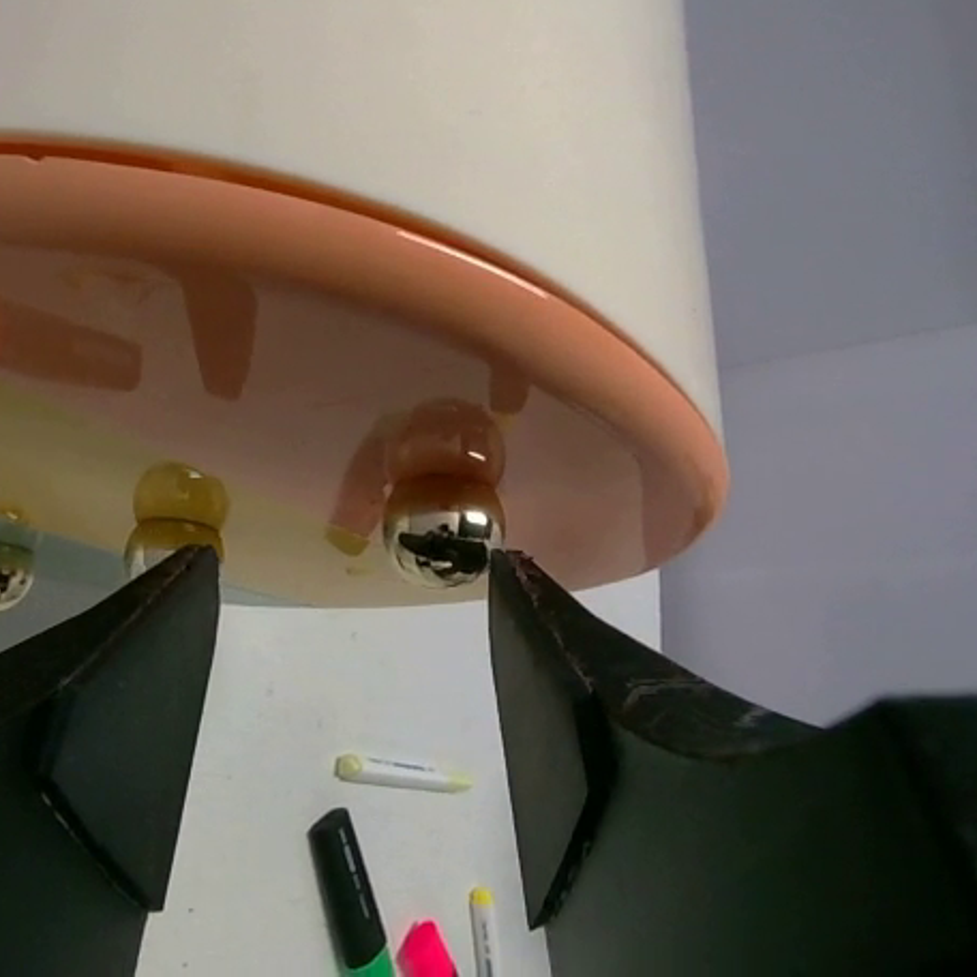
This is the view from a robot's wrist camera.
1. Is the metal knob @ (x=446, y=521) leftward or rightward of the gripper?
Right
